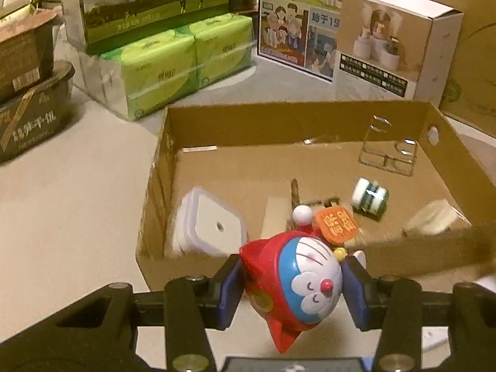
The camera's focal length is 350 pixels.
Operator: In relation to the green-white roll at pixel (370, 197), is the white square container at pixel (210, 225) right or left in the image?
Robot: left
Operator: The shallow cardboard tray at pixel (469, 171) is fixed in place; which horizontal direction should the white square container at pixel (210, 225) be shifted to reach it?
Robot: right
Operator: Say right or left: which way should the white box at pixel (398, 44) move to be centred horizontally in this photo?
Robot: left
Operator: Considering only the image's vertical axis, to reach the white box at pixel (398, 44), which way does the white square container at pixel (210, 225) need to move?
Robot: up
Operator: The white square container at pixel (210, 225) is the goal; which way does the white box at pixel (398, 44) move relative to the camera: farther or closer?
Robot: closer
